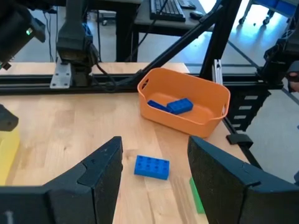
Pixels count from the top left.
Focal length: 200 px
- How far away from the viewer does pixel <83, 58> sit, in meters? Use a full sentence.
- In camera coordinates, pixel <83, 58> has a depth of 0.480 m.
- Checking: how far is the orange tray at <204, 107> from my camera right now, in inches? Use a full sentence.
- The estimated depth of the orange tray at <204, 107> from the camera is 21.5 in.
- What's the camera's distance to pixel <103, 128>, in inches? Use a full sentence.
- The range from the camera to pixel <103, 128> is 18.1 in.
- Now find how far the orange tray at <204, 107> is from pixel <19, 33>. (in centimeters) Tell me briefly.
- Straight-line distance, pixel <19, 33> to the orange tray at <204, 107>: 44.1 cm.
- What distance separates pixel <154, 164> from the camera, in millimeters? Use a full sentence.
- The estimated depth of pixel <154, 164> from the camera is 379 mm.
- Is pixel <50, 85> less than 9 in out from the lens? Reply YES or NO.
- NO.
